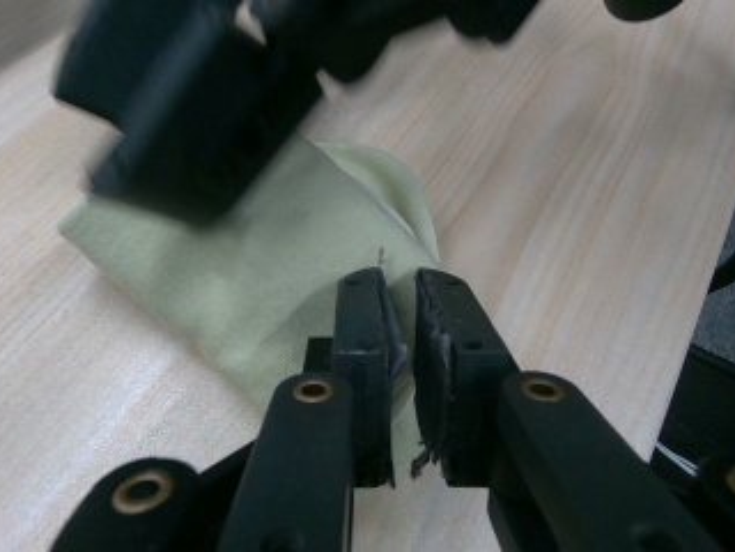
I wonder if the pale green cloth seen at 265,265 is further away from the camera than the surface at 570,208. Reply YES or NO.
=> NO
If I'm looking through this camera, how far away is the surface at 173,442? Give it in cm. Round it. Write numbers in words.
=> Eleven centimetres
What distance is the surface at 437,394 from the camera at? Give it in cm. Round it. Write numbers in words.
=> Eight centimetres
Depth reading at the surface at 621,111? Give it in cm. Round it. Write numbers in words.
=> Seventeen centimetres
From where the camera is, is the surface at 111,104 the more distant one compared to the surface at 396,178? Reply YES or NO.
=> NO
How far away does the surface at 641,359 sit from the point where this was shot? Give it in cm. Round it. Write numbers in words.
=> Thirteen centimetres
